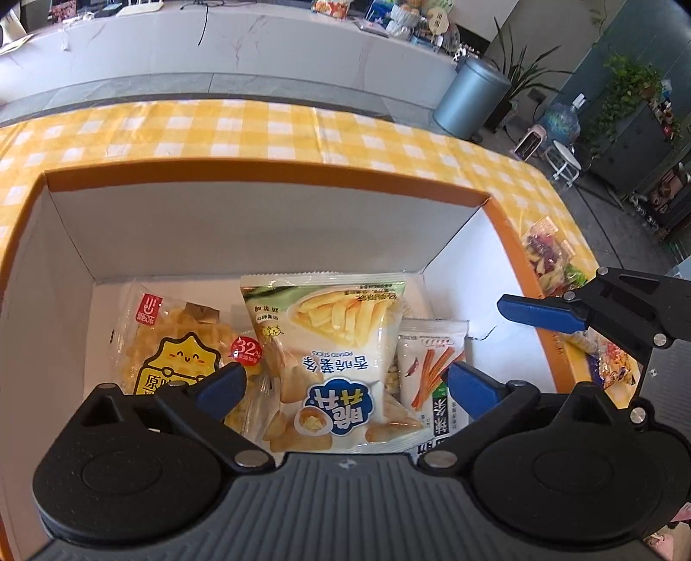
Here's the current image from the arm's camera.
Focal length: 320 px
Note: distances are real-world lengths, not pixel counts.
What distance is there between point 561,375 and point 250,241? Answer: Around 21.6 cm.
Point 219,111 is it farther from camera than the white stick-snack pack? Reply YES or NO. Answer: YES.
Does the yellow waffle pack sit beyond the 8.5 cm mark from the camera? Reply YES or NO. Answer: YES.
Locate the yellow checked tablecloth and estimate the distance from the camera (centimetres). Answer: 302,129, 35.9 cm
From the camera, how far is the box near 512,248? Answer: Around 20.0 cm.
